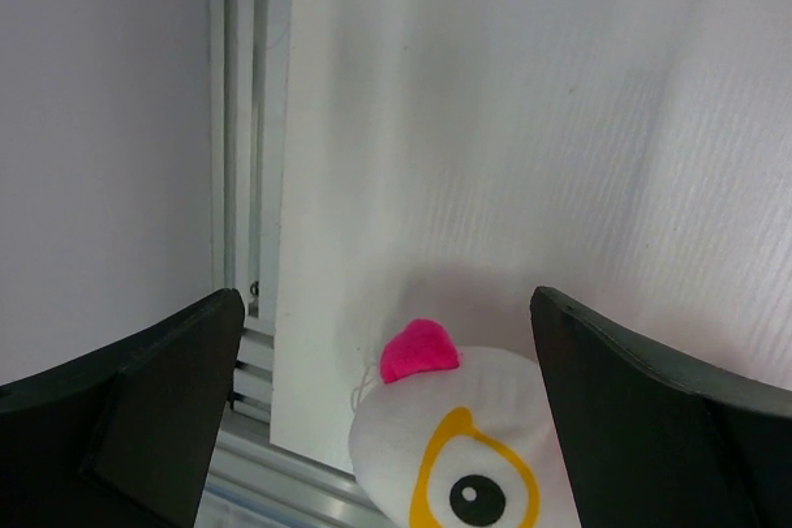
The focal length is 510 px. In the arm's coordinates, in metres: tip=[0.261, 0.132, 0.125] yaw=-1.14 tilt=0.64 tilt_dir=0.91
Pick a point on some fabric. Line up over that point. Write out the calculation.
Fabric: pixel (455, 450)
Spot straight below the gripper: (460, 209)
Offset right in the picture ≈ 0.017 m
Offset up in the picture ≈ -0.078 m
Picture right, in the arm's axes = (cos(yaw), sin(yaw)) = (cos(-1.14), sin(-1.14)) = (0.418, -0.909)
Picture up, in the arm's axes = (-sin(yaw), cos(yaw)) = (0.909, 0.418)
Move = offset right × picture right + offset up × picture up = 0.017 × (0.418, -0.909) + (-0.078) × (0.909, 0.418) = (-0.064, -0.048) m
New position = tip + move = (0.261, 0.132) + (-0.064, -0.048) = (0.197, 0.084) m
Distance to move = √((-0.064)² + (-0.048)²) = 0.080 m
Lined up before moving (within 0.02 m)? 0.080 ≥ 0.02, so no
